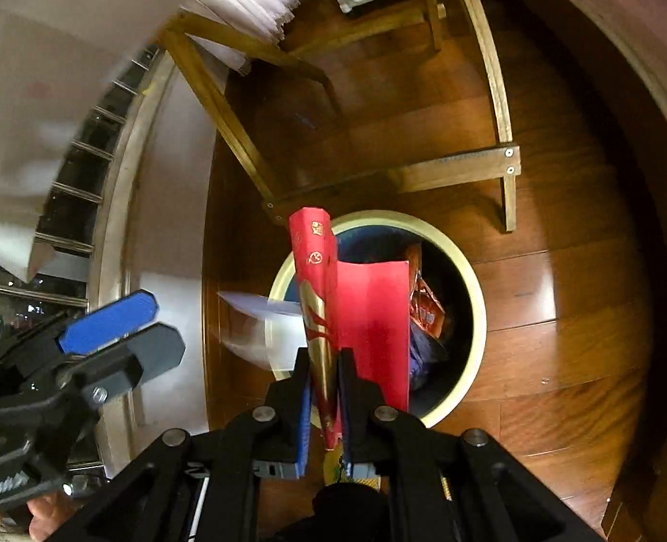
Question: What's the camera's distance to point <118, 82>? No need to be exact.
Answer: About 551 millimetres.

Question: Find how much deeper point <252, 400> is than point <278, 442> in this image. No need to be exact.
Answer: About 558 millimetres.

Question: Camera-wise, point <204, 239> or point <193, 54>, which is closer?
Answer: Point <193, 54>.

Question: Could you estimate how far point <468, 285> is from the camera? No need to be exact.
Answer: About 265 millimetres.

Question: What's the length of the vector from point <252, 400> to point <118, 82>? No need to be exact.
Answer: About 967 millimetres.

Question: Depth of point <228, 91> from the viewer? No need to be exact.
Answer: About 884 millimetres.

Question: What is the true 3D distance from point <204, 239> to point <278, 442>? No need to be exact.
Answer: About 713 millimetres.

